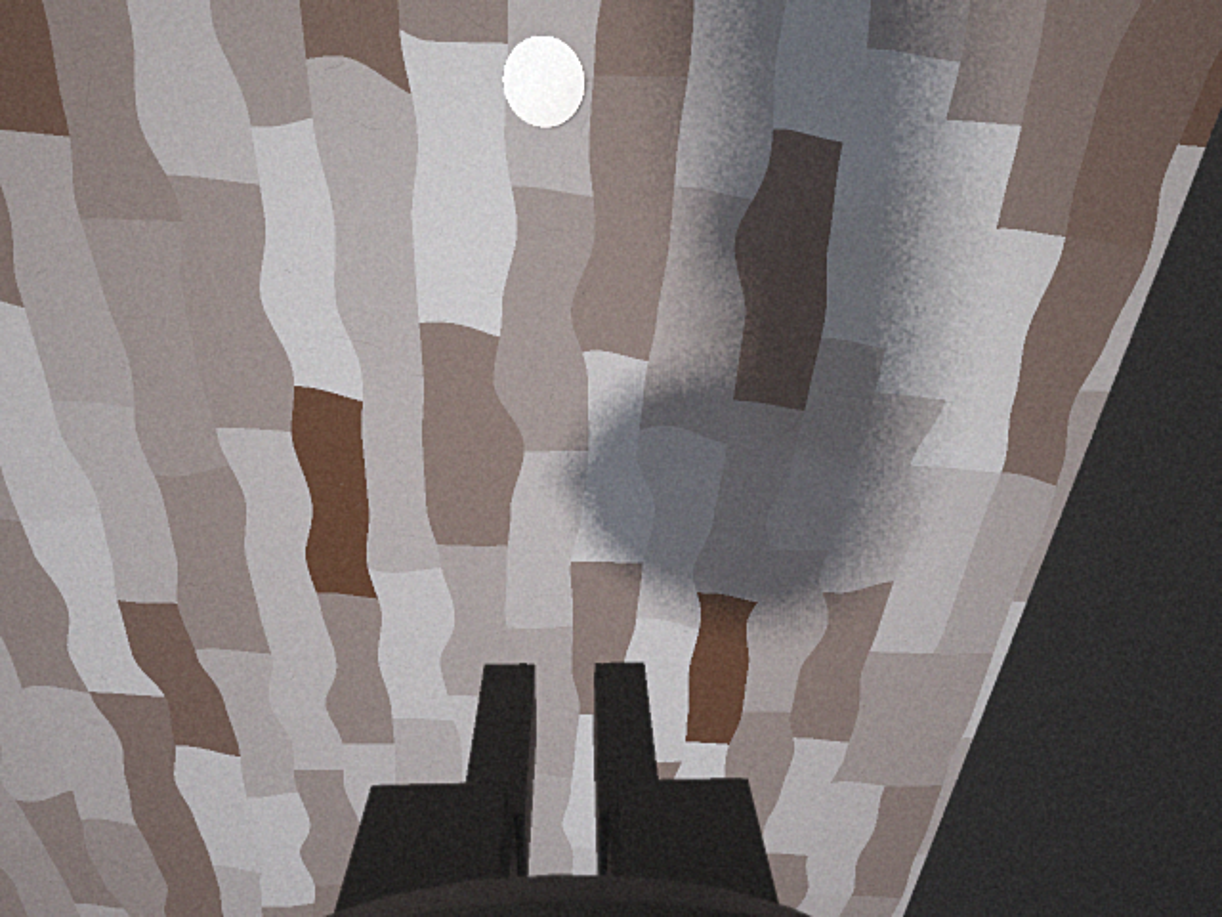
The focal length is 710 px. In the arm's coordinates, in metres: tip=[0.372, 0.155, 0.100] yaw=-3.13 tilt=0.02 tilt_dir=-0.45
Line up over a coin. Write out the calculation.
Coin: at (543, 81)
Where the gripper would land: (579, 369)
Offset right in the picture ≈ -0.011 m
Offset up in the picture ≈ 0.093 m
Picture right, in the arm's axes = (cos(yaw), sin(yaw)) = (cos(-3.13), sin(-3.13)) = (-1.000, -0.012)
Picture up, in the arm's axes = (-sin(yaw), cos(yaw)) = (0.012, -1.000)
Move = offset right · picture right + offset up · picture up = -0.011 · (-1.000, -0.012) + 0.093 · (0.012, -1.000) = (0.012, -0.093) m
Target = tip + move = (0.372, 0.155) + (0.012, -0.093) = (0.384, 0.062) m
Distance to move = √(0.012² + (-0.093)²) = 0.094 m
Lined up already (within 0.02 m)? 0.094 ≥ 0.02, so no
